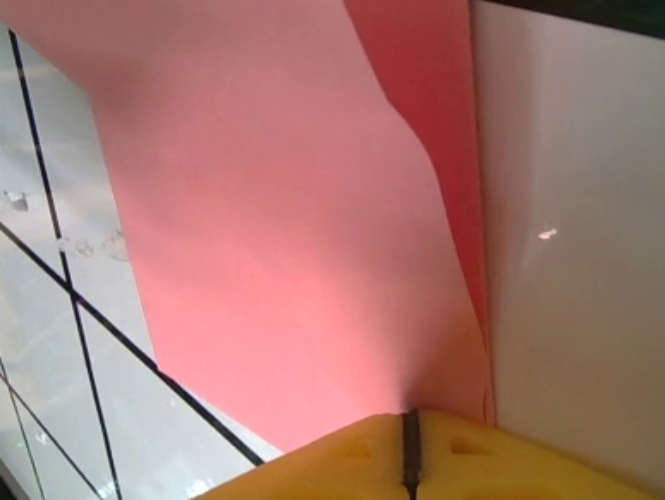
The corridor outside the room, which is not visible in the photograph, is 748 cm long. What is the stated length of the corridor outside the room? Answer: The corridor is stated to be 748 cm long.
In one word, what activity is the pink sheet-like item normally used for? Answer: Writing
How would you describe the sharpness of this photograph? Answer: Slightly soft and grainy
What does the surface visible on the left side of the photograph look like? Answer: It is a glossy, pale surface crossed by thin dark lines.
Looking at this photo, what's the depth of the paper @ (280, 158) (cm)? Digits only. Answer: 9.2
